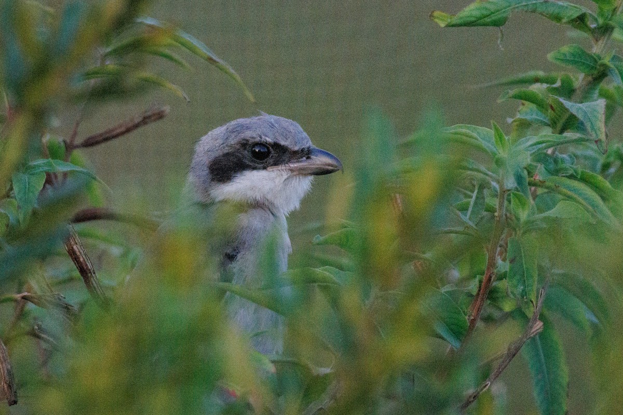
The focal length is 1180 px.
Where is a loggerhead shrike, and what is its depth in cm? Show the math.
Position in the image: (265, 199)
Opposite edges: (255, 348), (262, 113)
Size in pixels = √((262 - 255)² + (348 - 113)²) = 235 px
Physical size ≈ 6.8 cm
Depth = focal length × physical size / size in pixels = 1180 × 6.8 / 235 = 34.1 cm
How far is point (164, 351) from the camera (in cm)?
12.9
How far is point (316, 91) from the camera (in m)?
0.409
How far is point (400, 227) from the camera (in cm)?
13.0
